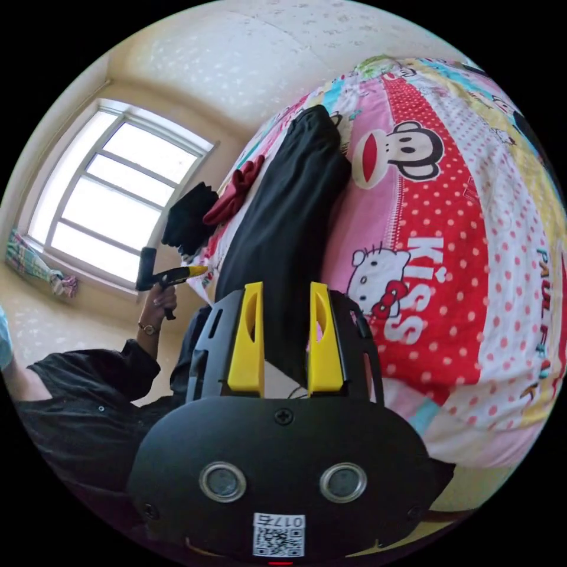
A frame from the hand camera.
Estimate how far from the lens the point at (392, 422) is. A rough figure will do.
The point at (392, 422) lies at roughly 4 centimeters from the camera.
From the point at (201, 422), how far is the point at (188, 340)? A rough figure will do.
The Euclidean distance from the point at (201, 422) to the point at (188, 340) measures 51 centimeters.
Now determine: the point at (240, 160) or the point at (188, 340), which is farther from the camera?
When the point at (240, 160) and the point at (188, 340) are compared by camera distance, the farther is the point at (240, 160).
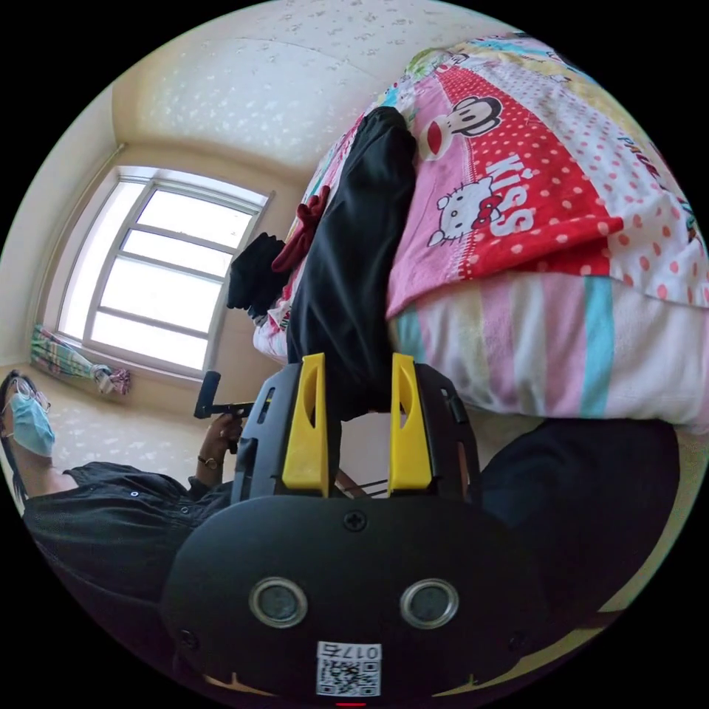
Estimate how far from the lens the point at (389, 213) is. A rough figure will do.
The point at (389, 213) lies at roughly 20 centimeters from the camera.
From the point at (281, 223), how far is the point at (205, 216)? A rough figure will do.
The Euclidean distance from the point at (281, 223) to the point at (205, 216) measures 75 centimeters.
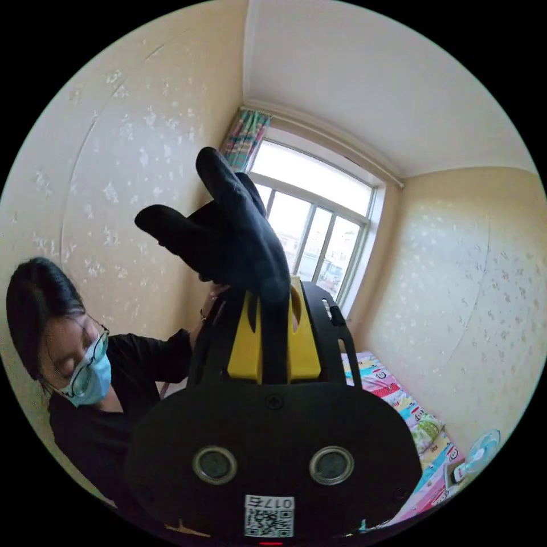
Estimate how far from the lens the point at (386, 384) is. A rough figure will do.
The point at (386, 384) lies at roughly 113 centimeters from the camera.
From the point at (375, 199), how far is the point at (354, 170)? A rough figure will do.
The Euclidean distance from the point at (375, 199) to the point at (354, 170) measures 49 centimeters.
